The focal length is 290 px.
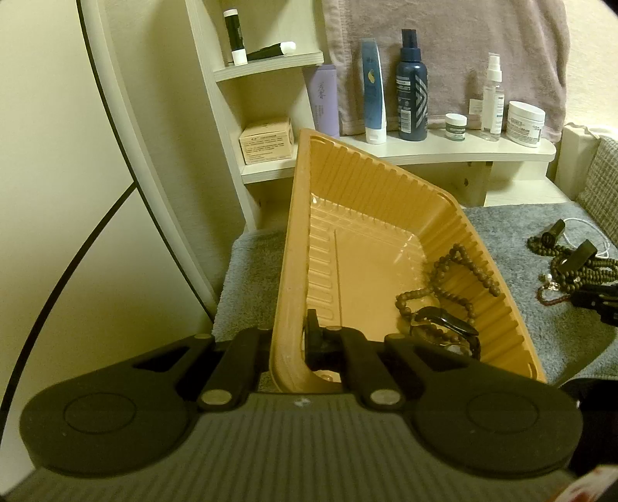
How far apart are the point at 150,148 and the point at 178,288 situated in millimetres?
248

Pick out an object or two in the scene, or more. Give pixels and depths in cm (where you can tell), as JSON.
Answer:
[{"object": "brown bead bracelet", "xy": [439, 272]}, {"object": "orange tray", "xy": [297, 216], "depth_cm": 16.4}, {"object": "black watch", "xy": [450, 320]}]

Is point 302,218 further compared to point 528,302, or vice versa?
point 528,302

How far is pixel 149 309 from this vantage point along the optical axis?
38.7cm

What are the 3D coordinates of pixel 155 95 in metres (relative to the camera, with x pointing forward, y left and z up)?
(0.342, 0.215, 0.221)

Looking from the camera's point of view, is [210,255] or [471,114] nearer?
[471,114]

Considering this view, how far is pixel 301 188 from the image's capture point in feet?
0.614

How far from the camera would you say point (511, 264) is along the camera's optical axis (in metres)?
0.281

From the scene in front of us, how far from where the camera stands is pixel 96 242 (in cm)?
29.1

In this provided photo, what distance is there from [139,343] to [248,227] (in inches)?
9.22

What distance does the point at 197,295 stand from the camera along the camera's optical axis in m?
0.551

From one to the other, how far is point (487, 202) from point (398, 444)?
1.487ft

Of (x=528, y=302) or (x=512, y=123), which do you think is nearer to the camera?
(x=528, y=302)

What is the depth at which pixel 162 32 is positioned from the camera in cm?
28.0

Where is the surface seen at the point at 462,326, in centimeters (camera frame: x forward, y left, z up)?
(19.8, -12.8, -6.4)

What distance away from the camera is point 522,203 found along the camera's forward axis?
35.7 cm

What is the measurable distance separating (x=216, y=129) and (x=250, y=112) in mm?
59

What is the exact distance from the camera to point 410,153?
12.63 inches
